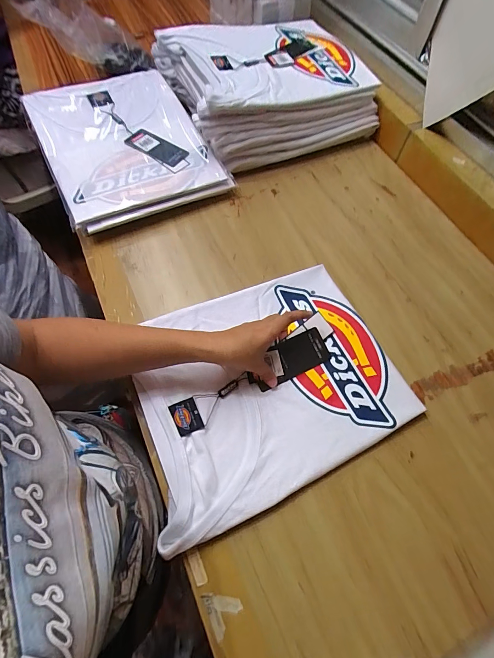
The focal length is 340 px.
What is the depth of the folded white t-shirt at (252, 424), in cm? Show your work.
Edges: (157, 548), (425, 407)
True size: about 39.3 cm
Size in the image = sqrt((425 - 157)^2 + (548 - 407)^2) = 303 px
Depth = focal length * true size / size in the image = 340 * 39.3 / 303 = 44.1 cm
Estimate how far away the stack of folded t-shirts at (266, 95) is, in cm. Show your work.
Edges: (176, 94), (380, 84)
True size: about 40.3 cm
Size in the image = sqrt((380 - 176)^2 + (94 - 84)^2) = 204 px
Depth = focal length * true size / size in the image = 340 * 40.3 / 204 = 67.2 cm
